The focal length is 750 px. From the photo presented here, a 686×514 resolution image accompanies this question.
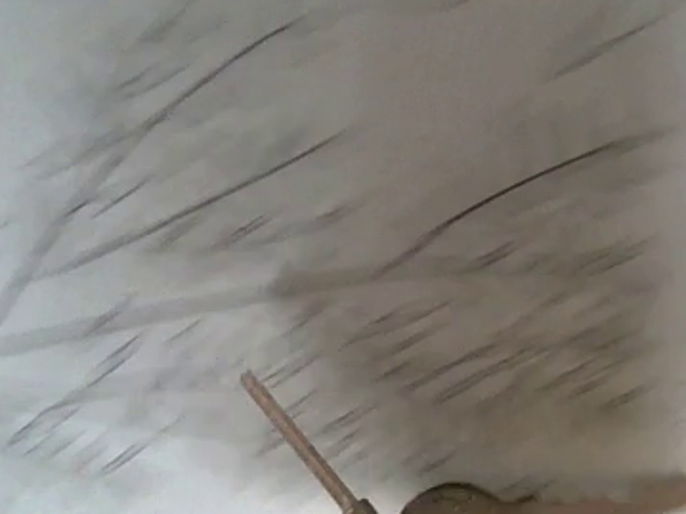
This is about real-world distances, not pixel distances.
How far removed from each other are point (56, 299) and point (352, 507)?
4.9 centimetres

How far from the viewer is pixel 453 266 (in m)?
0.090

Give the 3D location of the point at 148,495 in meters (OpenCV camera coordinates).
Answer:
(-0.029, 0.036, 0.112)

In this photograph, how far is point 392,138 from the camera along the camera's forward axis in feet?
0.287

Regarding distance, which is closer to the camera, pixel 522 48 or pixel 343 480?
pixel 522 48

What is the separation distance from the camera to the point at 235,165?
0.093 meters

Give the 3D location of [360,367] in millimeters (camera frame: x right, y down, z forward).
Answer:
(2, 15, 97)

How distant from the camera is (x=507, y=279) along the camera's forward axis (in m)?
0.089

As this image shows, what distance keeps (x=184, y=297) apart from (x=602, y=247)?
2.11 inches

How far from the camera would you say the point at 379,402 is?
98 millimetres

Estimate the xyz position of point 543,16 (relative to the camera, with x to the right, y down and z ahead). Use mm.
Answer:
(21, -25, 80)

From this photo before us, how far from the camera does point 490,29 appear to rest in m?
0.081

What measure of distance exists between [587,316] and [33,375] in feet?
0.255

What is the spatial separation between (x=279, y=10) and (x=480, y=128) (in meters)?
0.026

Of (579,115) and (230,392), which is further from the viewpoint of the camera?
(230,392)

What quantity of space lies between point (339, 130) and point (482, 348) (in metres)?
0.032

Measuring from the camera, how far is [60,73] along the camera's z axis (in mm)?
96

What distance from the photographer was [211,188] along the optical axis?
0.095m

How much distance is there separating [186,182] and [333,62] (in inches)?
0.94

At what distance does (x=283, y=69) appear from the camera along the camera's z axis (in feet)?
0.291
